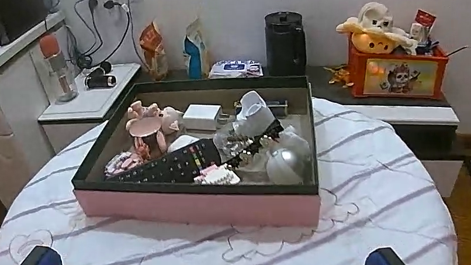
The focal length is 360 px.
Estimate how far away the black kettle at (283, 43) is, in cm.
122.4
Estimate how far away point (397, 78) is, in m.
1.040
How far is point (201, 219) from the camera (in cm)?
39.3
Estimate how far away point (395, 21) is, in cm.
114.8
